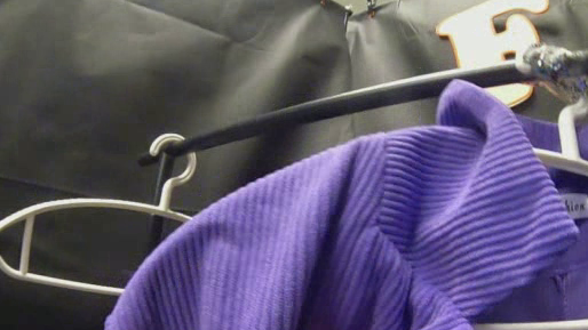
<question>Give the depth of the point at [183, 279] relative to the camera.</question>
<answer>110 mm</answer>
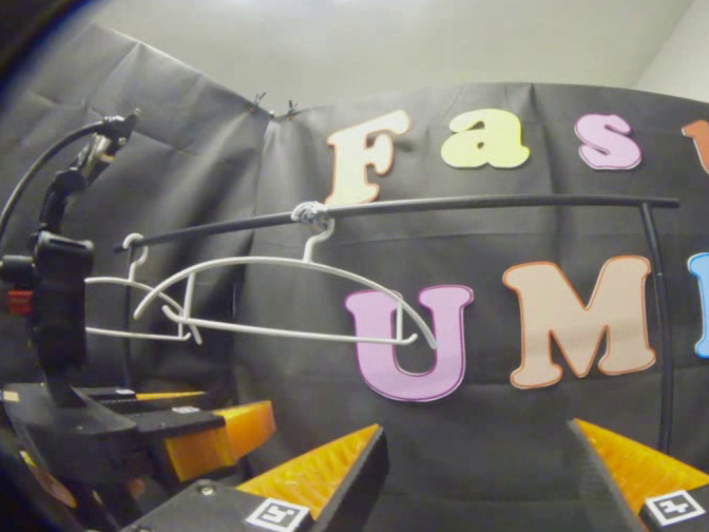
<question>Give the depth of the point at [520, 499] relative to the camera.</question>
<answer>500 mm</answer>
